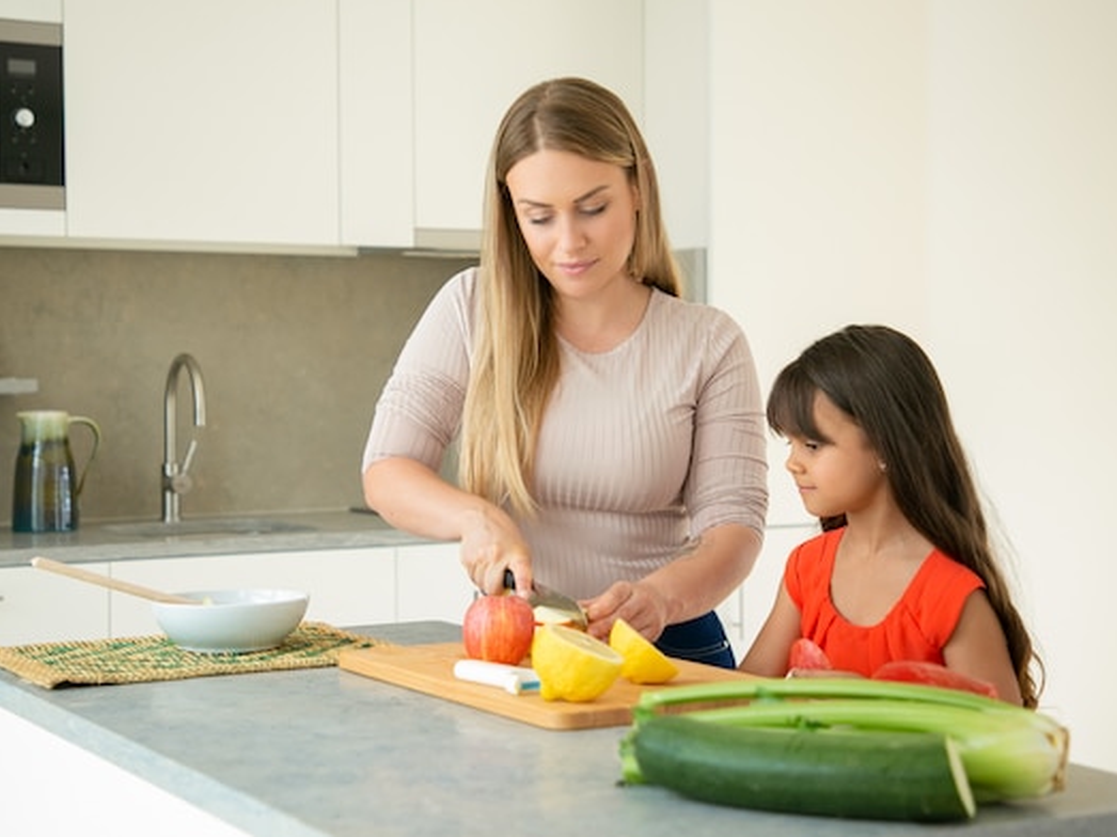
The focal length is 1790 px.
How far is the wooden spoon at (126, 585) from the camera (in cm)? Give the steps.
Edges: (30, 559), (196, 605)
Real span across the line of sight ≈ 19.5 cm
Span in the image = √((196 - 30)² + (605 - 559)²) = 172 px
Distance from the camera = focal length · real span / span in the image = 1790 · 19.5 / 172 = 202.9 cm
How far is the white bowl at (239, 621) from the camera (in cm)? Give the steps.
Edges: (153, 614), (308, 607)
Real span across the line of sight ≈ 17.8 cm
Span in the image = √((308 - 153)² + (614 - 607)²) = 155 px
Distance from the camera = focal length · real span / span in the image = 1790 · 17.8 / 155 = 205.6 cm
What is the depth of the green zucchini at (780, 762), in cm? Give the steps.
Edges: (625, 756), (968, 782)
Real span across the line of sight ≈ 23.7 cm
Span in the image = √((968 - 625)² + (782 - 756)²) = 344 px
Distance from the camera = focal length · real span / span in the image = 1790 · 23.7 / 344 = 123.3 cm
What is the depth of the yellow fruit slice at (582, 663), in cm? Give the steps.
Edges: (530, 662), (622, 662)
Real span across the line of sight ≈ 8.5 cm
Span in the image = 622 - 530 = 92 px
Distance from the camera = focal length · real span / span in the image = 1790 · 8.5 / 92 = 165.4 cm
